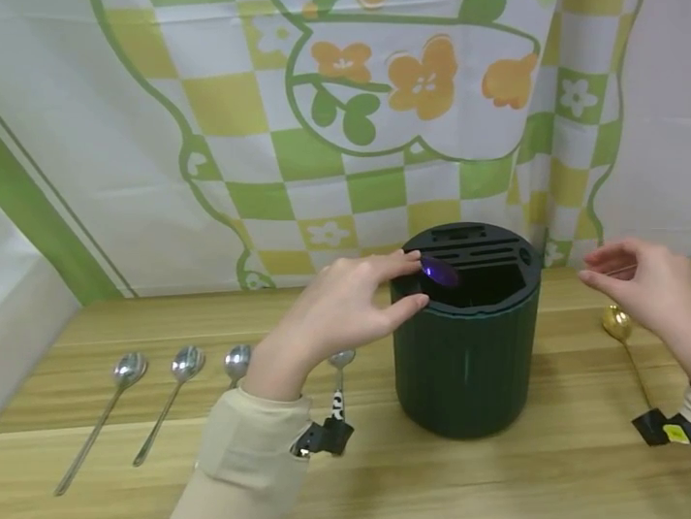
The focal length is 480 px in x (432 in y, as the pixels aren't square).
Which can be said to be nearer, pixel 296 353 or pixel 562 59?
pixel 296 353

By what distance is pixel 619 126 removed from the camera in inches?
22.46

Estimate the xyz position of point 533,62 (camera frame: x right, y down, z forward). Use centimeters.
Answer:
(20.8, -24.3, 48.9)

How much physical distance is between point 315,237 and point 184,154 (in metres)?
0.194

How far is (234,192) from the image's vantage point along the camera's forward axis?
59.9cm

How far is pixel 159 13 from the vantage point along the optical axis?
45.9 cm

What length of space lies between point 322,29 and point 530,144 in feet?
1.112

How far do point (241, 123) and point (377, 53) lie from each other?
0.553ft

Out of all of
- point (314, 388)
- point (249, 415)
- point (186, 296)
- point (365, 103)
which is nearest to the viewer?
point (249, 415)

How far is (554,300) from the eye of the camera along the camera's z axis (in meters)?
0.678

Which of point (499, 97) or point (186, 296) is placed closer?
point (499, 97)

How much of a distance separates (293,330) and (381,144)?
0.284m

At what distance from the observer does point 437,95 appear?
0.510 metres

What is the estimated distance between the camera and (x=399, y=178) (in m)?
0.587

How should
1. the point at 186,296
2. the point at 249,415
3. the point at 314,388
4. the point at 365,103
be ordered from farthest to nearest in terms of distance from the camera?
the point at 186,296 > the point at 314,388 > the point at 365,103 > the point at 249,415

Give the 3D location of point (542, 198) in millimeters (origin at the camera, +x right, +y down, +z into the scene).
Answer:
(304, -104, 696)

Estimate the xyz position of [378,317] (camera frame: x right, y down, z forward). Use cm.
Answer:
(2.6, 5.0, 37.4)

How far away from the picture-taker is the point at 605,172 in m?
0.608

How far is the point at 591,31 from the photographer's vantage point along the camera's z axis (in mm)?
495

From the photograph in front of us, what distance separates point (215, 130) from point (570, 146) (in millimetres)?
446

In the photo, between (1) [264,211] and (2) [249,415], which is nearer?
(2) [249,415]

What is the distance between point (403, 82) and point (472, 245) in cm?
20.7

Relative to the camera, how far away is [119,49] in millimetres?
468
